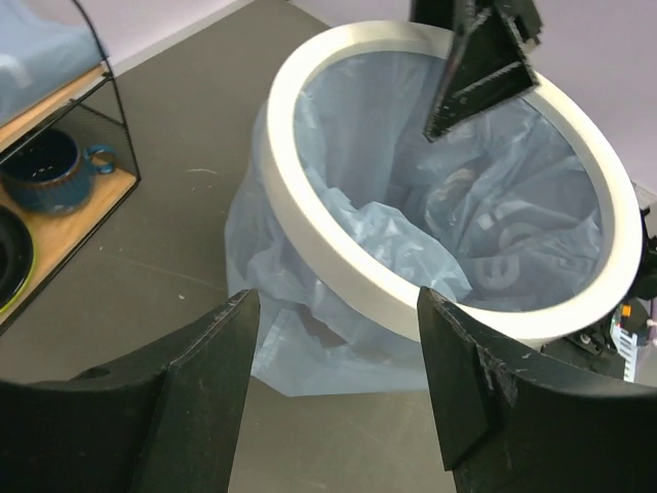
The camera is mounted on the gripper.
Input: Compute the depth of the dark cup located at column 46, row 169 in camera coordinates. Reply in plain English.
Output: Relative to the camera, the dark cup located at column 46, row 169 sits at a depth of 39.6 centimetres.
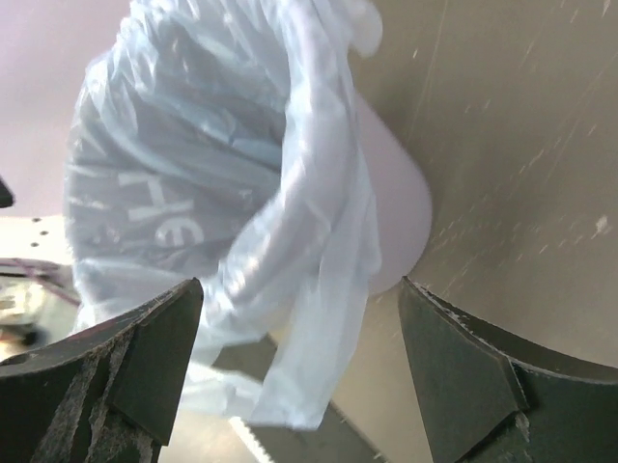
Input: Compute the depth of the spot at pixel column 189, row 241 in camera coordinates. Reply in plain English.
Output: Relative to the camera, the spot at pixel column 189, row 241 sits at a depth of 31.4 centimetres.
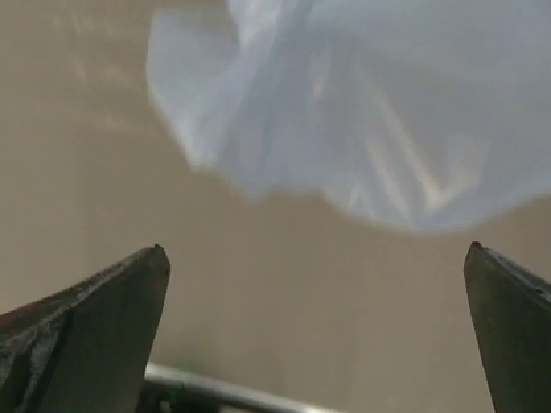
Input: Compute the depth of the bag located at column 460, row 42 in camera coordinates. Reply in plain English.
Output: Relative to the camera, the bag located at column 460, row 42 sits at a depth of 24.5 centimetres.
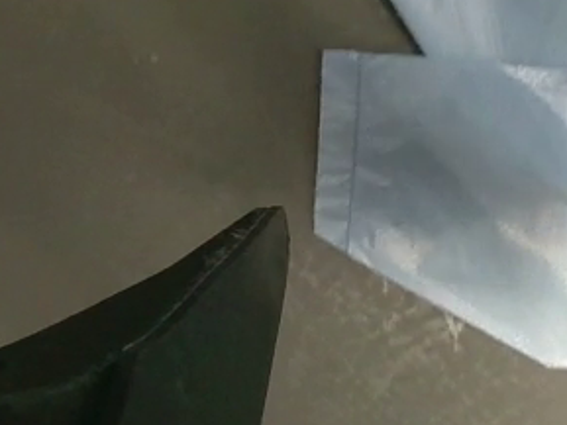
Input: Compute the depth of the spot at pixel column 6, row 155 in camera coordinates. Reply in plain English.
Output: Relative to the camera, the spot at pixel column 6, row 155 sits at a depth of 17.0 centimetres.
